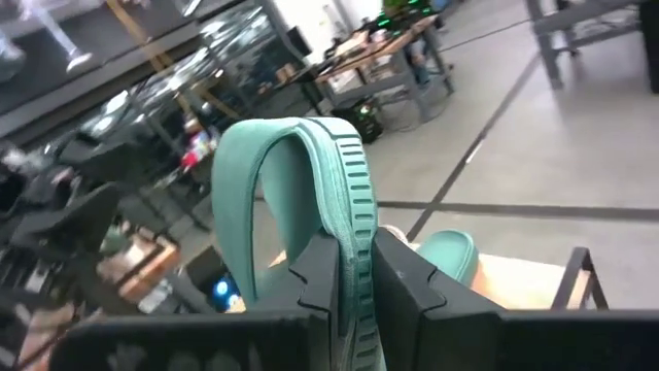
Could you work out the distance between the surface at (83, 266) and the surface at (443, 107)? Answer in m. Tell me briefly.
Looks like 3.61 metres.

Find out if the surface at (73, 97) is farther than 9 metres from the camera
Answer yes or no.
no

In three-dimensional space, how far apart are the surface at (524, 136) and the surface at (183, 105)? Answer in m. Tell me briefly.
Roughly 4.05 metres in a straight line.

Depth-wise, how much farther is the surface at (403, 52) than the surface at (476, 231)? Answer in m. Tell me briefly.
About 1.48 metres further away.

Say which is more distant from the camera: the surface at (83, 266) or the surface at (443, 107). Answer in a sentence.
It would be the surface at (443, 107).

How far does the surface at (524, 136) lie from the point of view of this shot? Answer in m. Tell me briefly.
Somewhere near 2.36 metres.

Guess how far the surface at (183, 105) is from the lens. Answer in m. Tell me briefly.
Depth: 4.53 metres.

